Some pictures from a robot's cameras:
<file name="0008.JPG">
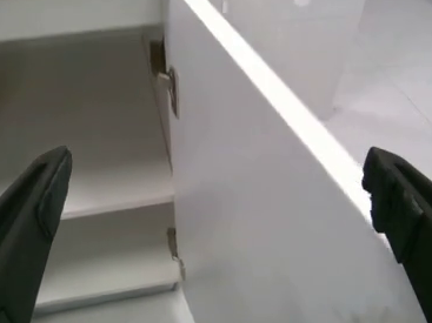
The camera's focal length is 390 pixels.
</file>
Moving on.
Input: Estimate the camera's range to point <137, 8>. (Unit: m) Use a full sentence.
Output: In this image, the depth of point <137, 8> is roughly 0.338 metres.
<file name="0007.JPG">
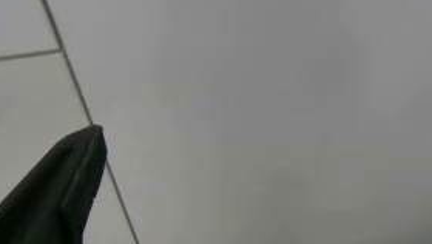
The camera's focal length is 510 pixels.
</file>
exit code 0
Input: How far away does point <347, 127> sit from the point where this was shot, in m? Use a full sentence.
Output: The camera depth at point <347, 127> is 0.368 metres.
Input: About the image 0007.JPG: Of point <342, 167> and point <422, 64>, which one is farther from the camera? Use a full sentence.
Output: Between point <342, 167> and point <422, 64>, the one that lies farther from the camera is point <342, 167>.
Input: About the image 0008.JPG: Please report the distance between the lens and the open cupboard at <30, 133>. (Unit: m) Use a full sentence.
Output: The open cupboard at <30, 133> appears at a camera distance of 0.664 metres.
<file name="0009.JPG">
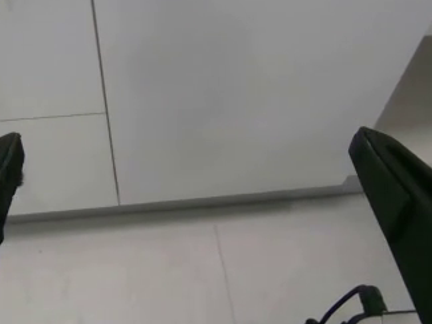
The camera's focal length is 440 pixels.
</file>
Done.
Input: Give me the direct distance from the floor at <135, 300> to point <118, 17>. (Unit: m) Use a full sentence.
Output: Measured point to point, the floor at <135, 300> and point <118, 17> are 0.467 metres apart.
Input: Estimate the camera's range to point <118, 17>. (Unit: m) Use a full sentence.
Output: The range from the camera to point <118, 17> is 0.454 metres.
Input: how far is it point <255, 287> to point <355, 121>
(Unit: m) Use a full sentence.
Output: Between point <255, 287> and point <355, 121>, the distance is 0.319 metres.
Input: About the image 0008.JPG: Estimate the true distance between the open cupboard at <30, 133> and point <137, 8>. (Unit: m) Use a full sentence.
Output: The open cupboard at <30, 133> and point <137, 8> sit about 0.426 metres from each other.
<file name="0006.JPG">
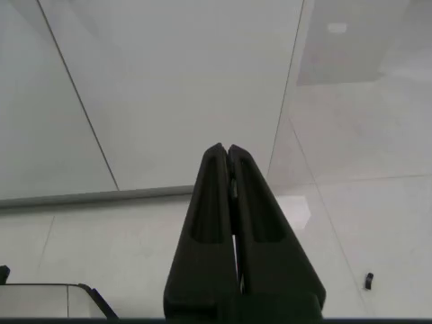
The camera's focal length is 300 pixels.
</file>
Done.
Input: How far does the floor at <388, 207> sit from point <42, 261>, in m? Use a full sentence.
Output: Between point <42, 261> and the floor at <388, 207>, the distance is 0.922 metres.
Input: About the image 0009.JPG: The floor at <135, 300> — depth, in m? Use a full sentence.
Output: From the lens, the floor at <135, 300> is about 0.715 metres away.
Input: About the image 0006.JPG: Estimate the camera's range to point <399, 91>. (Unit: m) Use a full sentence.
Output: Along the camera's viewing axis, point <399, 91> is 1.156 metres out.
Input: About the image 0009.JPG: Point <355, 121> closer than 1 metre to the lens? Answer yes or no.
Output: Yes.
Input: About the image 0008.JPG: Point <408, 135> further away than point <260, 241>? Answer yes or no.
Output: Yes.
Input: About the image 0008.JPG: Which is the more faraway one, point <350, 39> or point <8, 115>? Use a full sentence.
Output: When point <350, 39> and point <8, 115> are compared by camera distance, the farther is point <350, 39>.
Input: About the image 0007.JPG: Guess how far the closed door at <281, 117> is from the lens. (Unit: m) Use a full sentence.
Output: The closed door at <281, 117> has a depth from the camera of 0.351 metres.
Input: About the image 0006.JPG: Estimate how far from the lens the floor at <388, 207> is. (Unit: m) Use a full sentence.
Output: The camera sees the floor at <388, 207> at a depth of 0.807 metres.
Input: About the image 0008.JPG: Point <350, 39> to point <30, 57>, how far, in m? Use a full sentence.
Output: Point <30, 57> lies at a distance from point <350, 39> of about 0.891 metres.
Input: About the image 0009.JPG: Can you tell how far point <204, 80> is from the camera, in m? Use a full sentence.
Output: Point <204, 80> sits 0.542 metres from the camera.
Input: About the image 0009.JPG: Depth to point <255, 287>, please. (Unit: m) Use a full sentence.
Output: The range from the camera to point <255, 287> is 0.756 metres.
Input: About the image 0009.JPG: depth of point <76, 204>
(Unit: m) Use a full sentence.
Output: Measured from the camera, point <76, 204> is 0.685 metres away.
